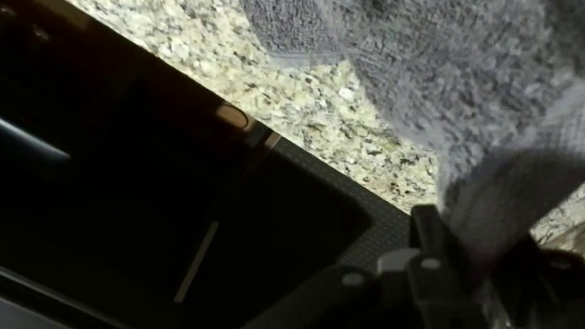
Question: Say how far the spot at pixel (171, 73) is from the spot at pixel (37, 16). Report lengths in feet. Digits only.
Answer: 1.2

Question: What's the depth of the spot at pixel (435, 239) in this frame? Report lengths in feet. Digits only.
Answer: 0.5

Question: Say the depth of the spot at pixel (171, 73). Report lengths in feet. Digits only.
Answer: 5.1

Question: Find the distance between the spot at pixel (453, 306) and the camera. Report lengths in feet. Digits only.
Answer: 0.3

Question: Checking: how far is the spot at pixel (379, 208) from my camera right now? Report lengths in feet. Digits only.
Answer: 5.6

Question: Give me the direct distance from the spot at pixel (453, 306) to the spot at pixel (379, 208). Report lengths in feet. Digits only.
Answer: 5.4

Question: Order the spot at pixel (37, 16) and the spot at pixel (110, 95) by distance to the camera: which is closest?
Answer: spot at pixel (110, 95)

